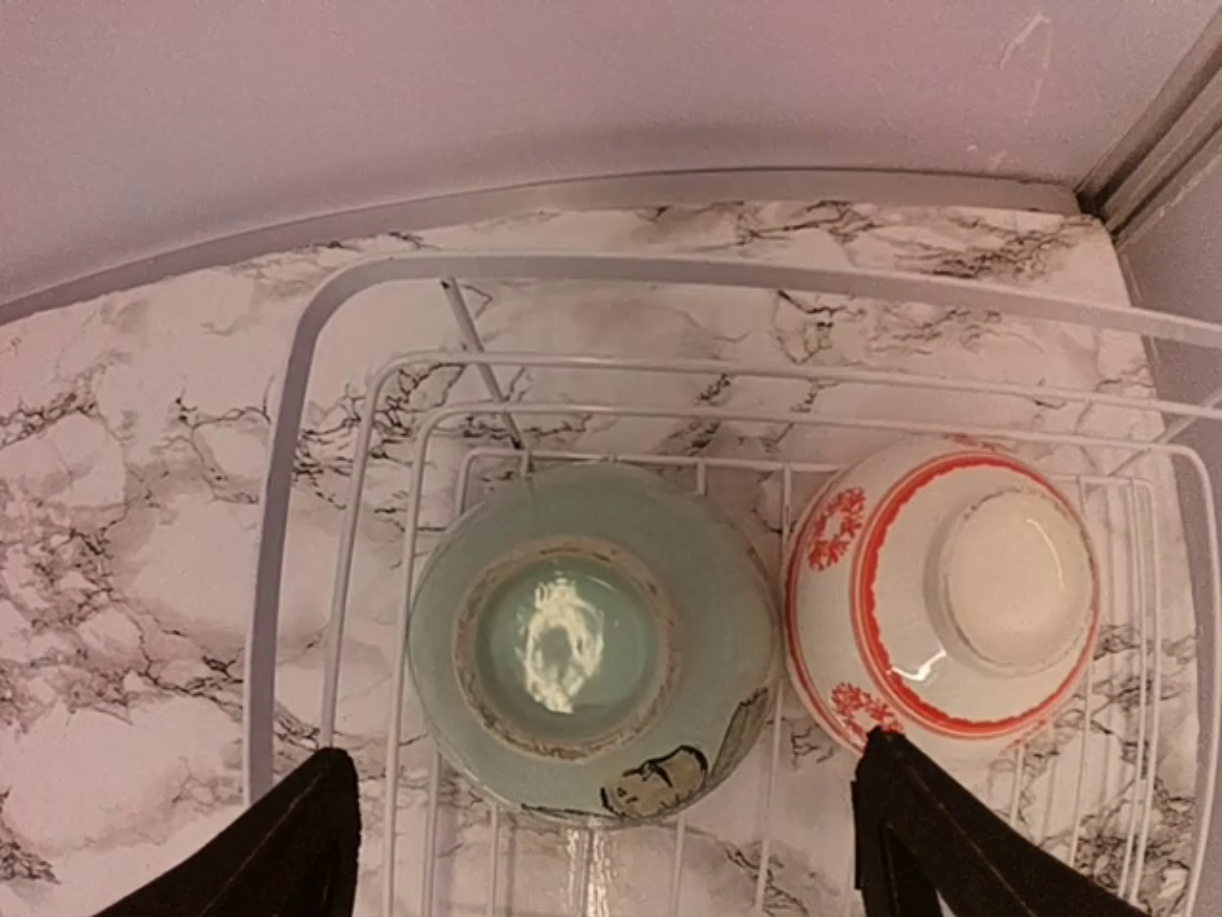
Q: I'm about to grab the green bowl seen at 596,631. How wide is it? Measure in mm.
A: 103
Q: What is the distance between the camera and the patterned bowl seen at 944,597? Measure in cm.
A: 14.6
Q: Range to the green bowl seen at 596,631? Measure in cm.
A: 14.7
